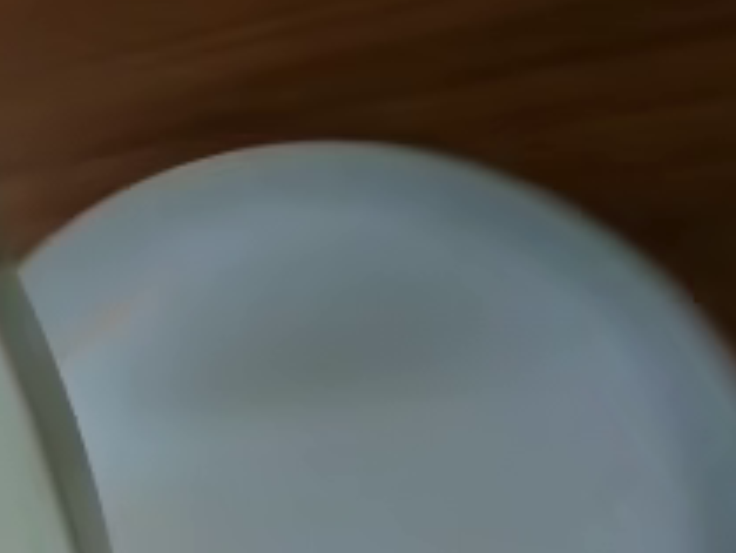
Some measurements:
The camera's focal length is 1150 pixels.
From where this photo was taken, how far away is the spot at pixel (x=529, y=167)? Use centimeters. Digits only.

26.5

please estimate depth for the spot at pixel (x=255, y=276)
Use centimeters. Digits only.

26.1

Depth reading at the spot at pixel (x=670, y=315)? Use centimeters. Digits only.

25.7

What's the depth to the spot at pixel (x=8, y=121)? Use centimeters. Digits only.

27.6

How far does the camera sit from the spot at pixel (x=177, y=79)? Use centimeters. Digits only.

27.4

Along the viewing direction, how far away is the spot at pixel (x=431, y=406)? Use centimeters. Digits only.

25.7

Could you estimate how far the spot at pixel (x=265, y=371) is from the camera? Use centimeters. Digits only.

26.0

